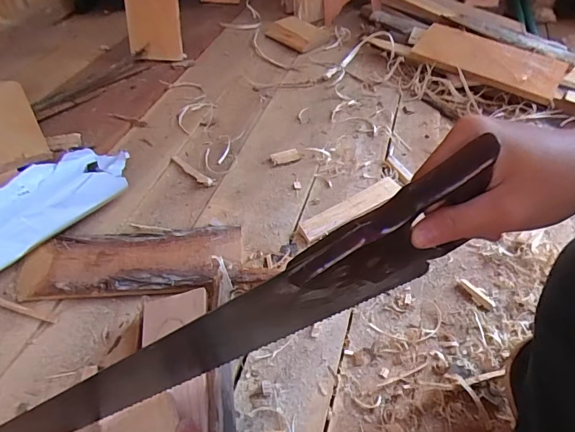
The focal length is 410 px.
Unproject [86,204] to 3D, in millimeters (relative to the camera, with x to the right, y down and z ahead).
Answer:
(-239, -13, 488)

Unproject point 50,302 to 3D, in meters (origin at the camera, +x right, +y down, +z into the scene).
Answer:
(-0.255, 0.093, 0.440)

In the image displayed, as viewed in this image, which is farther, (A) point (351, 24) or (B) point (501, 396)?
(A) point (351, 24)

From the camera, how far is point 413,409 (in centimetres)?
38.1

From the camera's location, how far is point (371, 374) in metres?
0.40

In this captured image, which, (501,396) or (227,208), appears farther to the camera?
(227,208)

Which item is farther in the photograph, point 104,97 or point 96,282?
point 104,97

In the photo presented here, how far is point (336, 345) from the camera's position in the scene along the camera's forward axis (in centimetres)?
42.0

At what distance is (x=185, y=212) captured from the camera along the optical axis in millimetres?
546

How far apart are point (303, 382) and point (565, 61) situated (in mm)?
673

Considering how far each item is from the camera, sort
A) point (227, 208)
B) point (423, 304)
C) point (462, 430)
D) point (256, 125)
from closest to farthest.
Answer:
point (462, 430) → point (423, 304) → point (227, 208) → point (256, 125)

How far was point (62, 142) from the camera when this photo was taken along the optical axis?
60.3 cm

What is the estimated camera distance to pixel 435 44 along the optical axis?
0.73 m

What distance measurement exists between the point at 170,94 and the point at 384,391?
0.58 metres

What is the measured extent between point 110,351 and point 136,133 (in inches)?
13.90

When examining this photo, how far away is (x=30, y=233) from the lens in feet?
1.50

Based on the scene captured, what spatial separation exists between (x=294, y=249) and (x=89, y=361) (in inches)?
9.68

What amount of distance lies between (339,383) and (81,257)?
0.31m

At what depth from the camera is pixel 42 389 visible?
0.38 metres

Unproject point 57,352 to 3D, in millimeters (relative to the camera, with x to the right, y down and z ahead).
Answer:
(-230, 136, 410)

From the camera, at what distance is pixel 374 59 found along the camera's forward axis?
80.4 centimetres

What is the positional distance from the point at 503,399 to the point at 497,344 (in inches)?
2.13

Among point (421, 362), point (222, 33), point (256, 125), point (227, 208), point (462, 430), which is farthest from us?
point (222, 33)
